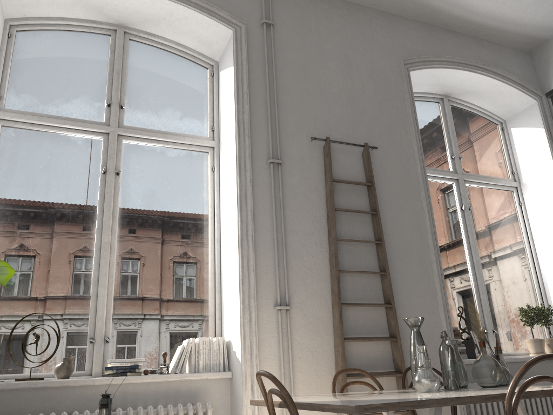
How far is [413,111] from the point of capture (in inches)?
184

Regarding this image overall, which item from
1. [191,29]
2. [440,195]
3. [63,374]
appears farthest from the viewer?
[440,195]

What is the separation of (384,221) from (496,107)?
2747 mm

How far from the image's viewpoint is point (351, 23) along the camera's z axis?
4.75 m

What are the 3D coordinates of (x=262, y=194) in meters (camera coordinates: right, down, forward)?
(-0.11, -0.13, 3.73)

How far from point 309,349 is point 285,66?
7.92ft

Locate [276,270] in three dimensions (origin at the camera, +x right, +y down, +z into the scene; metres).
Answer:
(0.00, 0.44, 3.53)

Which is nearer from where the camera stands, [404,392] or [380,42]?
[404,392]

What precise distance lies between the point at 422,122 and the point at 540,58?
1712 millimetres

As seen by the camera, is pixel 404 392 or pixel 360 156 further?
pixel 360 156

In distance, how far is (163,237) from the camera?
3844 millimetres

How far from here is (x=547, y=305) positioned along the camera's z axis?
5.17 metres

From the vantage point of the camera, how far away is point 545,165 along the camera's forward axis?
5343 millimetres

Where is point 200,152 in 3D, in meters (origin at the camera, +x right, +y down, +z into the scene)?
(-0.67, -0.52, 4.22)

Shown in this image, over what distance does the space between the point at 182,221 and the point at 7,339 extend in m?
1.48

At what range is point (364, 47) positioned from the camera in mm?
4705

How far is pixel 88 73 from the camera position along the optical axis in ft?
13.3

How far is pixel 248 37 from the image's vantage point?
419 cm

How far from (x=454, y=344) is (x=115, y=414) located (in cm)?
209

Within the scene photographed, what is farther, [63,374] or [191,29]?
[191,29]

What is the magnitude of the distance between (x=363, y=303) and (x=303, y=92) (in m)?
1.88

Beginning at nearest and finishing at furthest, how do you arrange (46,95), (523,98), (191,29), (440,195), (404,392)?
(404,392) < (46,95) < (191,29) < (440,195) < (523,98)

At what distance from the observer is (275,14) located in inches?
173
